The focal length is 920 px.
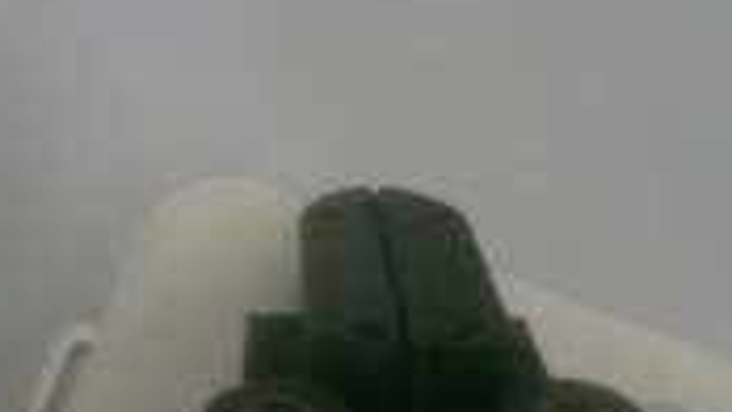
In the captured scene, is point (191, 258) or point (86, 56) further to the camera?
point (86, 56)

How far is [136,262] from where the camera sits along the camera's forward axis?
112mm

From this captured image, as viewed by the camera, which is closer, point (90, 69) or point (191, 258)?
point (191, 258)

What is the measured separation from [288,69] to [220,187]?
0.038m

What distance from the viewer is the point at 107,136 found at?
142 mm

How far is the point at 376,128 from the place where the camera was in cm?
14.7

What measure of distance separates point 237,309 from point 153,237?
0.045 ft

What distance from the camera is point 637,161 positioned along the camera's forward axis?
0.498ft

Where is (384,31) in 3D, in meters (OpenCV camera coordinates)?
(0.003, -0.028, 0.150)

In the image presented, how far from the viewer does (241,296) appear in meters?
0.112

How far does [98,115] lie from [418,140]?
5.1 cm

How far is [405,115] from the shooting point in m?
0.148

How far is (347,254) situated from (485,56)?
70 millimetres

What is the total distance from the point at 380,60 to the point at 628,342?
0.060 meters

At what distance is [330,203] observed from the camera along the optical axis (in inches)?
4.09

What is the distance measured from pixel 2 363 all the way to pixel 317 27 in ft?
0.237

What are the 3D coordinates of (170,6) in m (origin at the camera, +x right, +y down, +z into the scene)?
(-0.032, -0.032, 0.146)

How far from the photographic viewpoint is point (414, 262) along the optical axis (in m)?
0.091

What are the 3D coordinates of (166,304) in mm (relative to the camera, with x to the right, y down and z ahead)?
(-25, 12, 111)

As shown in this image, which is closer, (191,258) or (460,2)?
(191,258)

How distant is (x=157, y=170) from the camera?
14.2 centimetres
